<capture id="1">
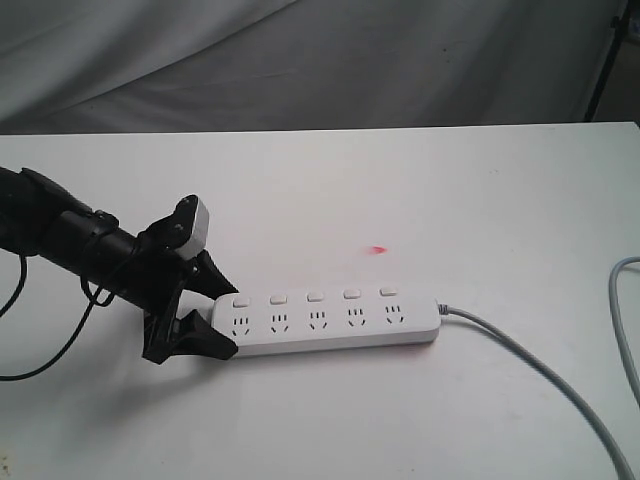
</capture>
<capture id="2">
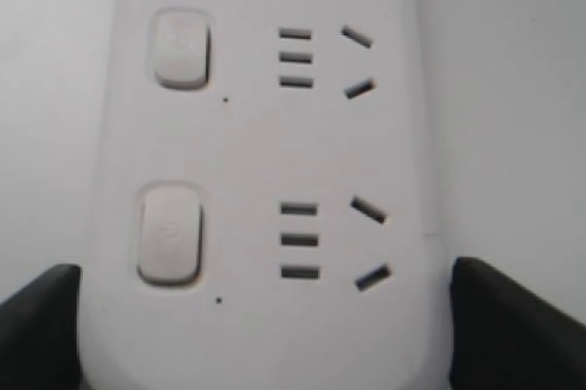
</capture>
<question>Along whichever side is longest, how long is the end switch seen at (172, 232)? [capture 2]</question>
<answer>1.8 centimetres</answer>
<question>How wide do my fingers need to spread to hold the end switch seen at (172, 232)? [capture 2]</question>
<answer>1.1 centimetres</answer>
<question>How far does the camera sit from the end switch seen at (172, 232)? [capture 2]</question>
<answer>11.0 centimetres</answer>
